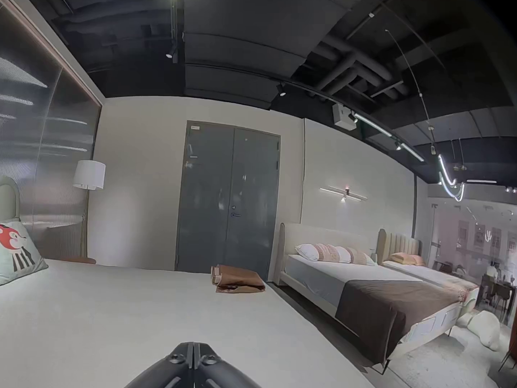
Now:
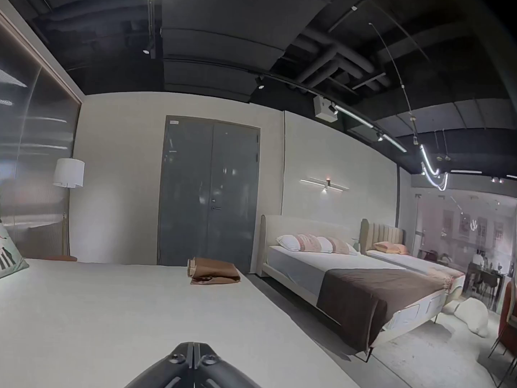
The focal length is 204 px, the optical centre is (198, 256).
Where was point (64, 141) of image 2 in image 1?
[85, 144]
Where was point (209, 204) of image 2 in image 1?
[228, 210]
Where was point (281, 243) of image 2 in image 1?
[300, 252]
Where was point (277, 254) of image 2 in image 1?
[296, 263]
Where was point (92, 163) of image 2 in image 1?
[112, 166]
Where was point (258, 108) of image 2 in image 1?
[278, 115]
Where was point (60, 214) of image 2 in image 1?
[79, 215]
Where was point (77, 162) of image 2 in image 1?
[98, 164]
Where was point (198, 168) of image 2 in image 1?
[218, 174]
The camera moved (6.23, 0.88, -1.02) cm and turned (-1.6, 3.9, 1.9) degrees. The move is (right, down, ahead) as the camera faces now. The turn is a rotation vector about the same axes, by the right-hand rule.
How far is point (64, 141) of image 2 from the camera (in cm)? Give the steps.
Match in image 1: (85, 144)
Lens distortion: too large to triangulate
Depth by eye ≈ 217.3 cm
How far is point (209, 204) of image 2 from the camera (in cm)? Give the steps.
Match in image 1: (228, 210)
Lens distortion: small
Corrected for the turn = (228, 210) rotated by (1.6, -3.9, -1.9) degrees = (212, 204)
Disparity in x = 212 − 209 = 3 px, too small to triangulate
Depth by eye ≈ 290.1 cm
